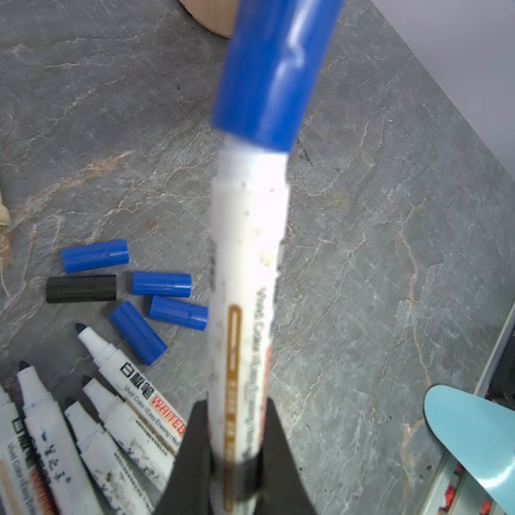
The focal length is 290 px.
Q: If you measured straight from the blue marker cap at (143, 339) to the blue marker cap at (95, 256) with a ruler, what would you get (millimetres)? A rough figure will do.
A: 51
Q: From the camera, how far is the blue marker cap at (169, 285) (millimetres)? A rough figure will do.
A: 171
